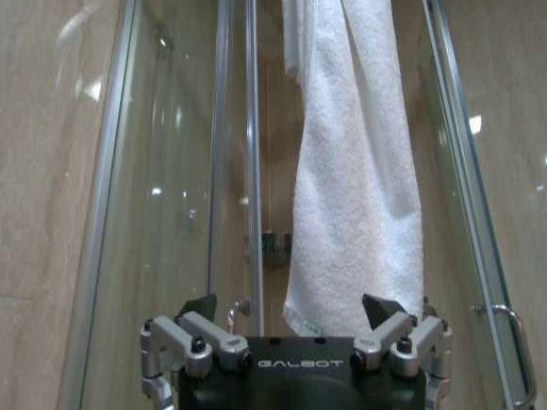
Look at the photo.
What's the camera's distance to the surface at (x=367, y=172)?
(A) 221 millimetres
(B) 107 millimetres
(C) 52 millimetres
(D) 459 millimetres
(D)
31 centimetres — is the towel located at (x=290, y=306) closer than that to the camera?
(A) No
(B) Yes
(A)
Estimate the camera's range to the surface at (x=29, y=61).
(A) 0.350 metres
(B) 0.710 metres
(B)
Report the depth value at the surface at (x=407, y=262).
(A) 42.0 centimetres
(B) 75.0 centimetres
(A)
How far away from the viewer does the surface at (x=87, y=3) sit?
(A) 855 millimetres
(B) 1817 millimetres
(A)
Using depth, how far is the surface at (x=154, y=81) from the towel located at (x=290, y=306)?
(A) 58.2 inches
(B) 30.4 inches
(B)
